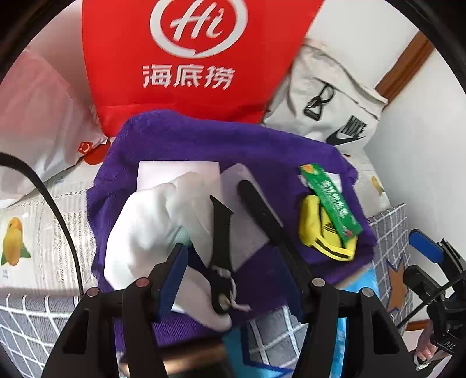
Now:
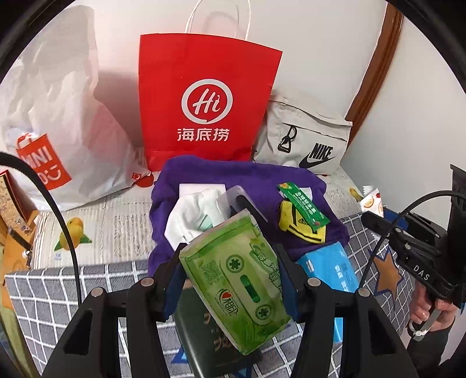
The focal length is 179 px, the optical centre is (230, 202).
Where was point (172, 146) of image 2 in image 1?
[135, 97]
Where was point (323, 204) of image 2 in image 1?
[353, 201]
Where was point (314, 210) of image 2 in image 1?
[345, 211]
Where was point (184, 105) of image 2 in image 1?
[155, 24]
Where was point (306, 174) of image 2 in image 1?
[334, 154]
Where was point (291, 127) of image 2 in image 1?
[326, 86]
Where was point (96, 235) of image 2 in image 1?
[34, 246]
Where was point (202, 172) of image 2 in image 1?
[183, 138]
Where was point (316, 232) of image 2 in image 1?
[346, 245]
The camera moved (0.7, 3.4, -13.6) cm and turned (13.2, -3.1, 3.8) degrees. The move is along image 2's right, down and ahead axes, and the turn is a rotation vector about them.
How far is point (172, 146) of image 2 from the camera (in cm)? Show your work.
In image 1: (135, 97)
Lens distortion: too large to triangulate
Estimated depth ≈ 32.0 cm
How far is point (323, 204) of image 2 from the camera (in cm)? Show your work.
In image 1: (353, 201)
Lens distortion: too large to triangulate
Estimated depth ≈ 36.2 cm
